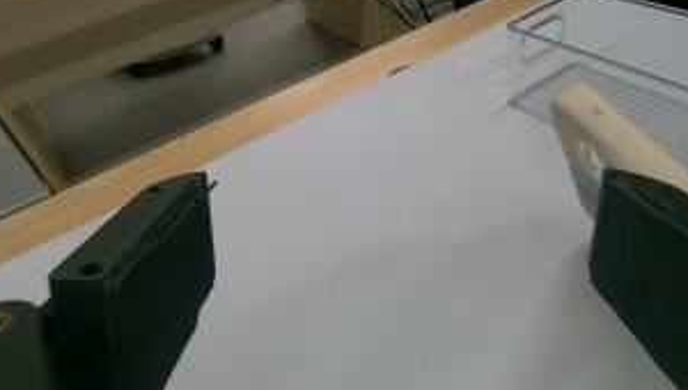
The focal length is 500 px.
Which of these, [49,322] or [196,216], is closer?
[49,322]

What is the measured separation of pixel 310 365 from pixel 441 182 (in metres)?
0.167

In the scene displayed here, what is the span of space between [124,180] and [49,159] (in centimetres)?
119.1

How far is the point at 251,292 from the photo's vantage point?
1.073 ft

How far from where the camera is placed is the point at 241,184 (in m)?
0.411

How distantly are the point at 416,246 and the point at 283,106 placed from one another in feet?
0.862

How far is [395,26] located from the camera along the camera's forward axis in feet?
5.841

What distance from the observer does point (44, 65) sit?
4.131 ft

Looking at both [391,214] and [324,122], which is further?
[324,122]

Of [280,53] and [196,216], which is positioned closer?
[196,216]

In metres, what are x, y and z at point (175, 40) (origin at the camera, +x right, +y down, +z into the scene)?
(-0.481, -0.443, 1.405)

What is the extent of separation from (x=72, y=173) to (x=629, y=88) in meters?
1.601

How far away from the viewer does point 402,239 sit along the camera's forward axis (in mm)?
340

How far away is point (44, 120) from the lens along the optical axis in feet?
5.928

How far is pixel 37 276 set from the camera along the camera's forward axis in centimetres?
37.0

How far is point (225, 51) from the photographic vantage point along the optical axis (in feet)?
6.769

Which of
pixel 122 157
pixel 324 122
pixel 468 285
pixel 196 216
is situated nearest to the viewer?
pixel 196 216

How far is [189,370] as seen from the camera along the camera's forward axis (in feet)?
0.960

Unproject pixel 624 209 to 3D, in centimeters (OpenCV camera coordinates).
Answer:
(4.8, 0.2, 8.3)

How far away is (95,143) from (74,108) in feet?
1.060

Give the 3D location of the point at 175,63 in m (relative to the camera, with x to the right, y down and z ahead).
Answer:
(-0.703, -0.552, 2.060)

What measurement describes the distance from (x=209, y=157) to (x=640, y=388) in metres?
0.388

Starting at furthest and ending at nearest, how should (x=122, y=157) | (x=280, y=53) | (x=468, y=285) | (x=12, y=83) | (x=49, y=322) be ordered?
(x=280, y=53) → (x=122, y=157) → (x=12, y=83) → (x=468, y=285) → (x=49, y=322)
